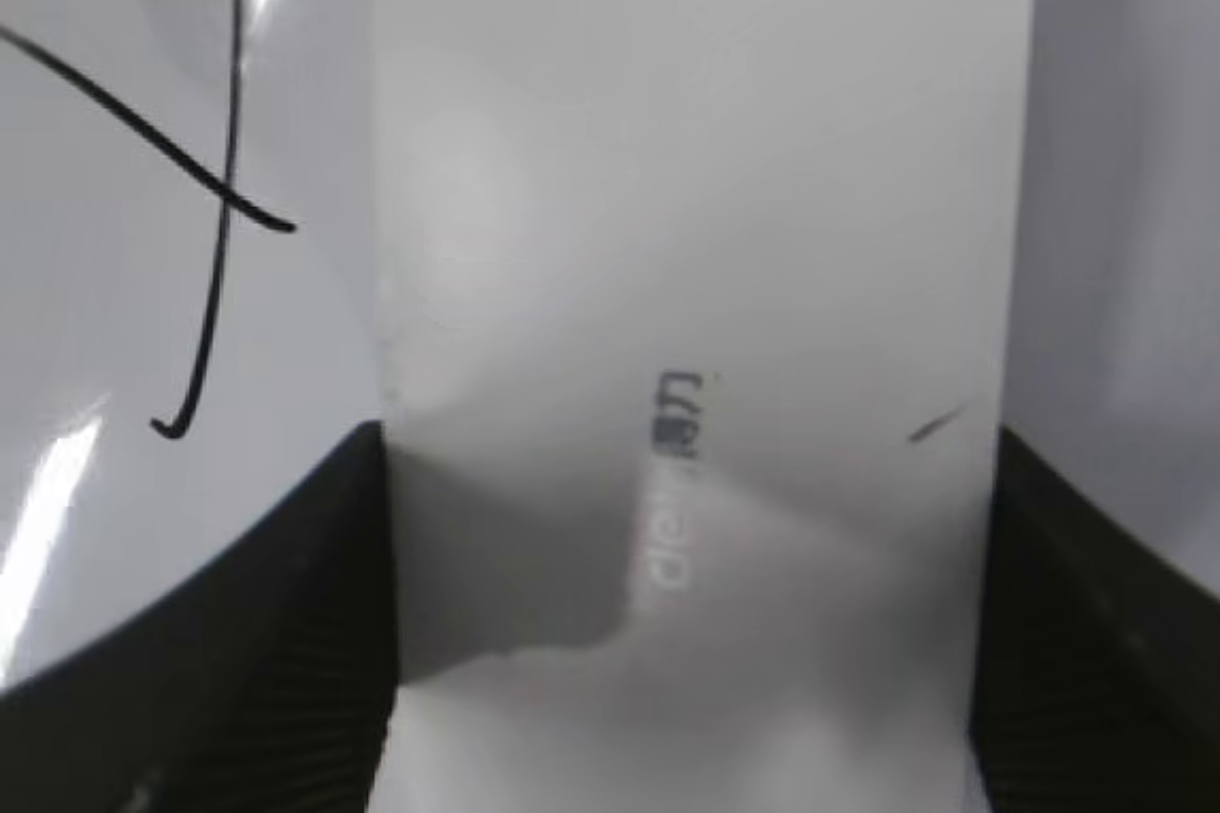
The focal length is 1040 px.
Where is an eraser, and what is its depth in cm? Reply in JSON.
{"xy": [703, 218], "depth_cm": 9.3}
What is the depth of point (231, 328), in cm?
14.1
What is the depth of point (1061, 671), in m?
0.086
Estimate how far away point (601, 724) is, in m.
0.105
